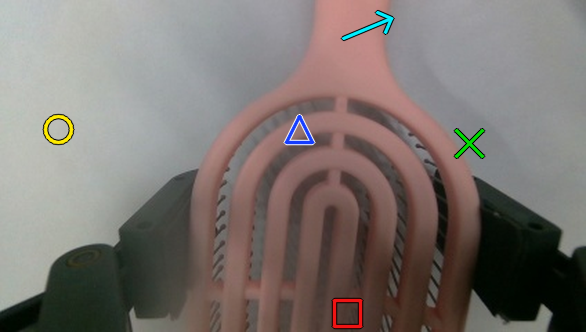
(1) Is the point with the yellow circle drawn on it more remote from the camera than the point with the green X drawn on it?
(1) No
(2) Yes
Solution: (2) Yes
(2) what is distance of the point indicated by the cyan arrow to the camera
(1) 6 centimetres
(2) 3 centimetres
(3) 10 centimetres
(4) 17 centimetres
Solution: (3) 10 centimetres
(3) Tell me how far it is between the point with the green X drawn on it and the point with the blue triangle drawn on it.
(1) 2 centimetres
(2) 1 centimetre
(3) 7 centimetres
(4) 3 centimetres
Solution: (3) 7 centimetres
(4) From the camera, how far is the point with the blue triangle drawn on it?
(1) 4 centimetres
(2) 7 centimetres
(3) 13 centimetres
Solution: (2) 7 centimetres
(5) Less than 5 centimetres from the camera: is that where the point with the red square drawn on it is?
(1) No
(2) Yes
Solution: (1) No
